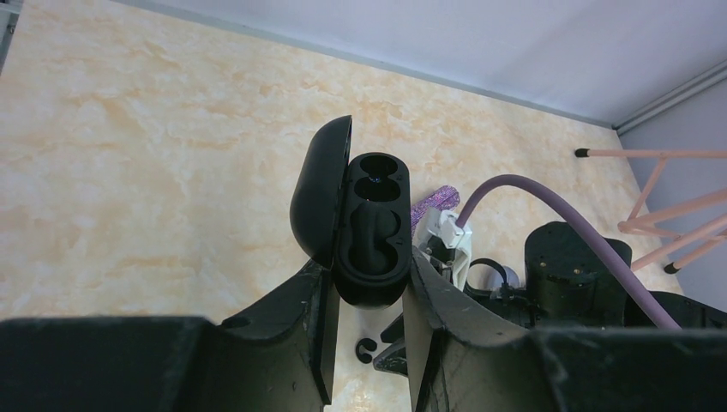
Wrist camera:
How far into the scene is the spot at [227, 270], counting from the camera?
0.392 meters
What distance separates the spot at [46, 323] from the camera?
0.035 meters
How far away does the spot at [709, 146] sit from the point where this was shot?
0.779 meters
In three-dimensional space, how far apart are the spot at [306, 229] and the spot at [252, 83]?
0.448 meters
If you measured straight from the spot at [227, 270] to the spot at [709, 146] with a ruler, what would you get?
0.975 meters
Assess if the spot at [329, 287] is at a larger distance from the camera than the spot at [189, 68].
no
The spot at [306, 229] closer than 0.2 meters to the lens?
yes
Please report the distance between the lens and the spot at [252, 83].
0.494 meters
